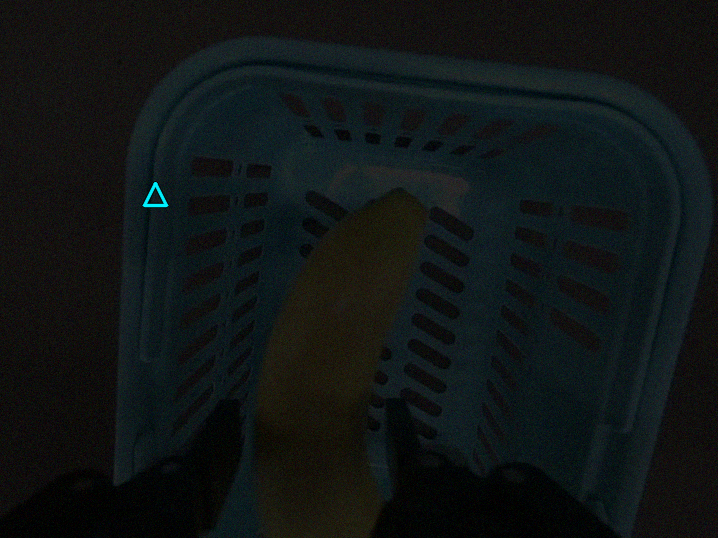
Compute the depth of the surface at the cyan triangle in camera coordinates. 164 millimeters.
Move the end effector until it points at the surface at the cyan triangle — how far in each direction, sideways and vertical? Left by 58 millimeters, then up by 75 millimeters.
